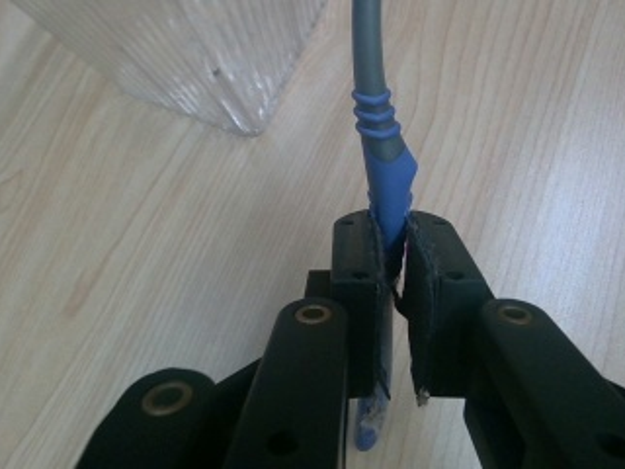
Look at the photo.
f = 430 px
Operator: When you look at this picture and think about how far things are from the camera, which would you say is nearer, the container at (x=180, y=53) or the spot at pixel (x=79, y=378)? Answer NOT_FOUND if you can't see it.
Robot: The container at (x=180, y=53).
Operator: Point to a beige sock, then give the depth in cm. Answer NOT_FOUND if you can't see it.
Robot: NOT_FOUND
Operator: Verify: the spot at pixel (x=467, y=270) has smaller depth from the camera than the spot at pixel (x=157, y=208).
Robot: Yes.
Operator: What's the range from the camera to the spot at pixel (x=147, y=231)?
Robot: 19.5 centimeters.
